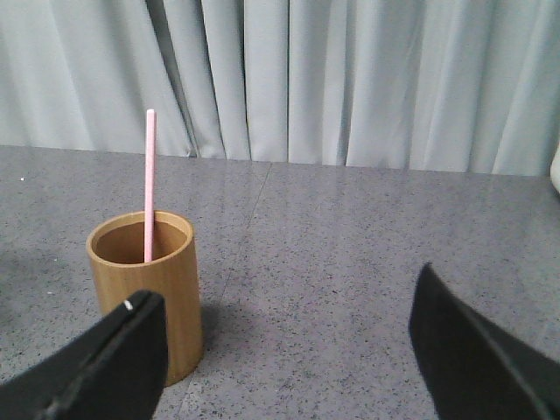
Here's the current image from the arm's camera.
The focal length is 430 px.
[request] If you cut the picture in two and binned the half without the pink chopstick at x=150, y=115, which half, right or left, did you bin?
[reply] right
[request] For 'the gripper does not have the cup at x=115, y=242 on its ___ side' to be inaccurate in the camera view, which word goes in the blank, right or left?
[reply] left
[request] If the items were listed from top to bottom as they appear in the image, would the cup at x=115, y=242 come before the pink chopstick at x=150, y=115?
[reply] no
